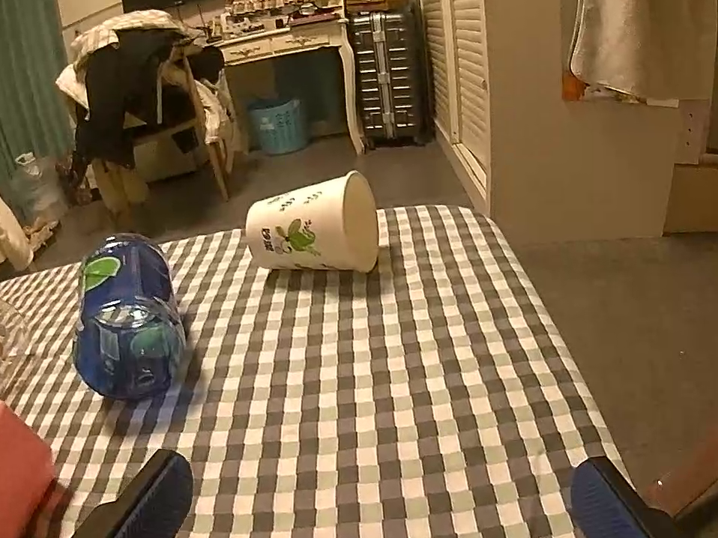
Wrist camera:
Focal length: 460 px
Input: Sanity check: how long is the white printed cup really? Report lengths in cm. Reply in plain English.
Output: I make the white printed cup about 9.5cm.
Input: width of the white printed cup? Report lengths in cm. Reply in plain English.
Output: 5.7cm wide.
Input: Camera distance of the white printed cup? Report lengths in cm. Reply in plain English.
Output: It's 29.6cm away.
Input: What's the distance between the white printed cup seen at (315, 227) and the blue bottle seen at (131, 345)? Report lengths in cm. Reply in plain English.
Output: Roughly 13.8cm.
